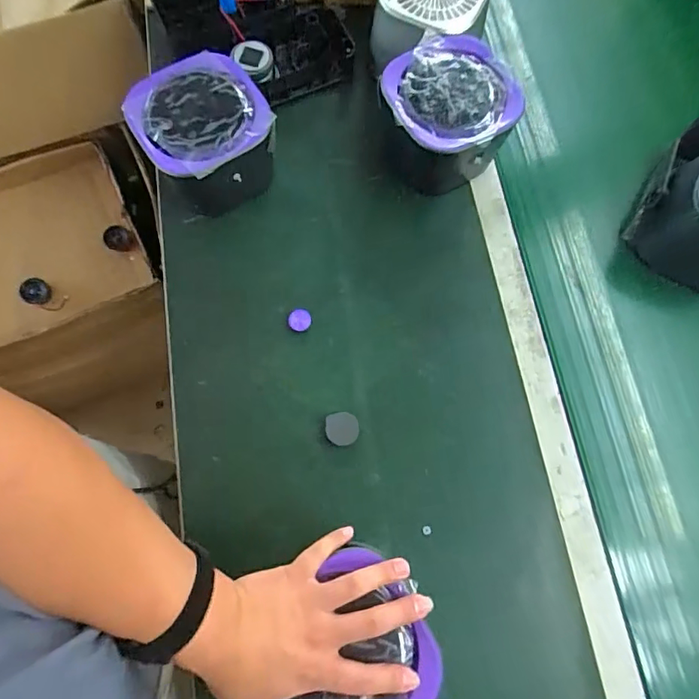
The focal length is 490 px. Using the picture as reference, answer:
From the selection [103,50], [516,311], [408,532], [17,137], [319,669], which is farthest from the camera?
[17,137]

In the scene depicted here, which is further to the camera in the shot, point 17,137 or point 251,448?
point 17,137

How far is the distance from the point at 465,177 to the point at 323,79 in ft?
0.774

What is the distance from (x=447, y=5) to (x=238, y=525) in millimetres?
651

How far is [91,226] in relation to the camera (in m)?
0.978

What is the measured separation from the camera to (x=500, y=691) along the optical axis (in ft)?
1.648

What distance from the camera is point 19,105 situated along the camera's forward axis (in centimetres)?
84.9

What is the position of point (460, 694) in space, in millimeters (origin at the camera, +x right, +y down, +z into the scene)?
(113, 353, 504)

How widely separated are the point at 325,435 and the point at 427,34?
0.476m

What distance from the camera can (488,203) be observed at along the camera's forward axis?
634 mm

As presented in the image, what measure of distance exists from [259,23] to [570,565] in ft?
2.473

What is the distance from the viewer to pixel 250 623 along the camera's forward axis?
14.25 inches

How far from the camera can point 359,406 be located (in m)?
0.554

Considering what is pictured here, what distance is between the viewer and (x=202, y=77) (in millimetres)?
545

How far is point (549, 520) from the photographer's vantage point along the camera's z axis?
540mm

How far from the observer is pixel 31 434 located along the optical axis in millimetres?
247

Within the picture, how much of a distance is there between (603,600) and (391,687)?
0.873ft

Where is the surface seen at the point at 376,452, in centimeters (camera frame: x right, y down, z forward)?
(3.0, 11.4, 54.6)

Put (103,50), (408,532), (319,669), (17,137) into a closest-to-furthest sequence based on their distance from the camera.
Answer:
1. (319,669)
2. (408,532)
3. (103,50)
4. (17,137)

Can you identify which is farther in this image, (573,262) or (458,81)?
(573,262)

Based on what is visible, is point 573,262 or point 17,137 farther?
point 17,137

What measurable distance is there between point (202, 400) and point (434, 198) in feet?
1.252

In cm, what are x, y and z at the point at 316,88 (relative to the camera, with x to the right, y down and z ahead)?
(-4.6, -35.9, 67.9)
